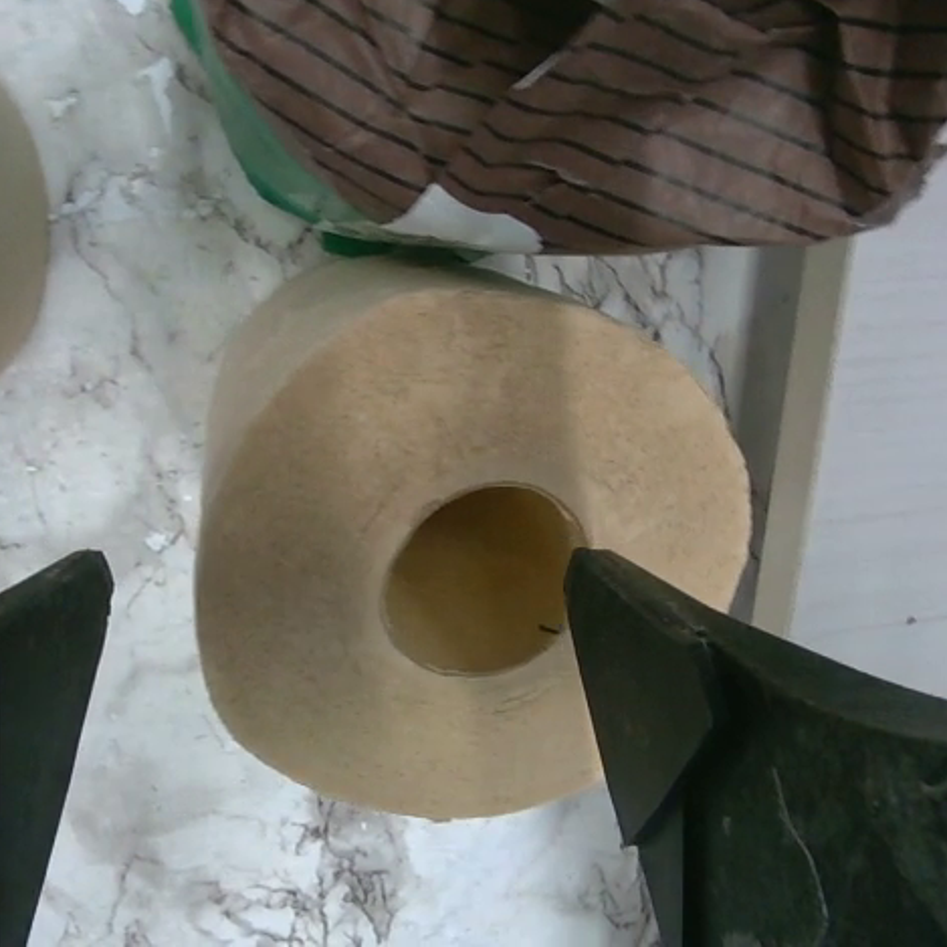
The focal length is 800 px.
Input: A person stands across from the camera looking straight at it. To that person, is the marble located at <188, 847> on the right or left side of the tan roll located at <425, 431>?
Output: right
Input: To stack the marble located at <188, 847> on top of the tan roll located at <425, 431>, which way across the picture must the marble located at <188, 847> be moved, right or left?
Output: right
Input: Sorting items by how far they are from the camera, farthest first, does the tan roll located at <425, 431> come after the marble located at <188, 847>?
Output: yes
